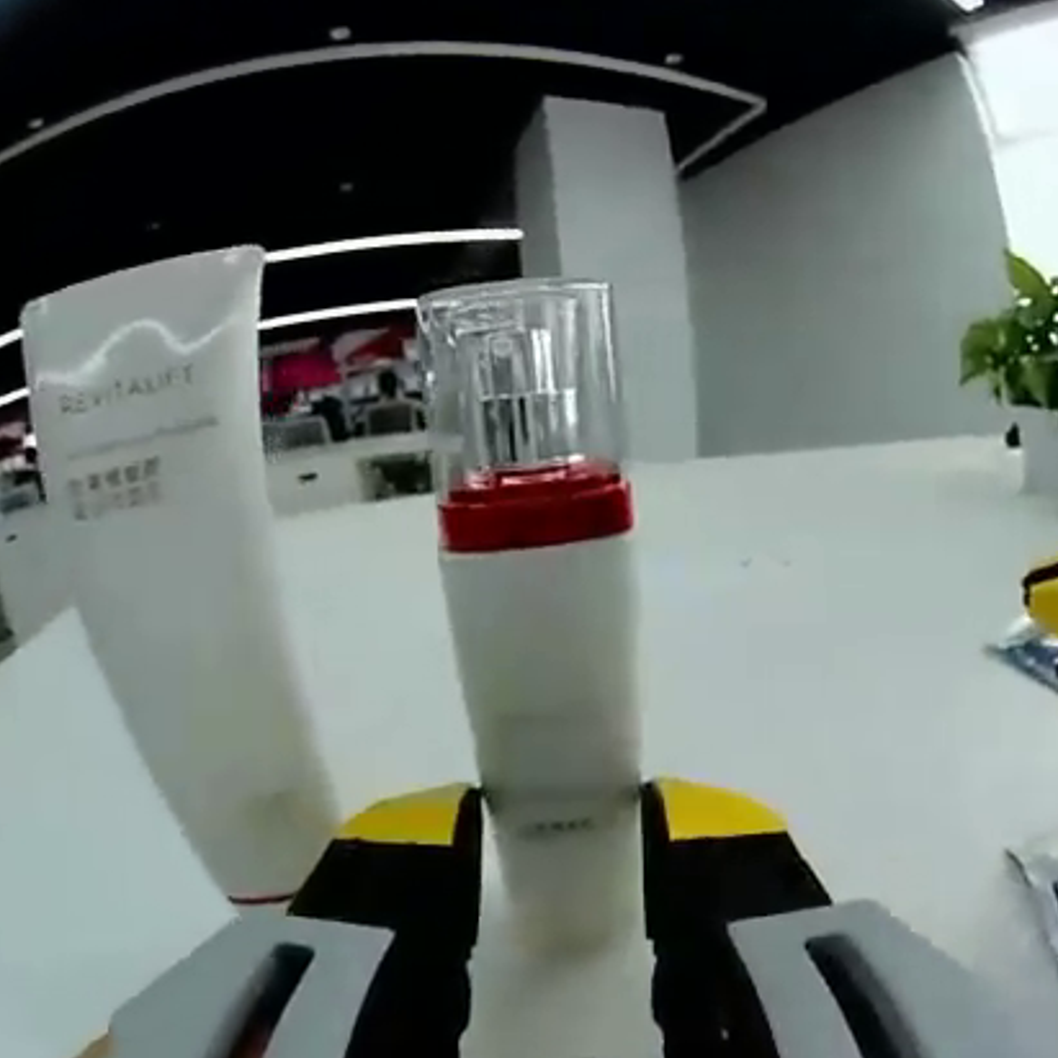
(1) In the real world, how wide is the white bottle @ <523, 377> (cm)? Number only.
Solution: 3
(2) Estimate depth: the white bottle @ <523, 377>. [cm] Number only.
Solution: 8
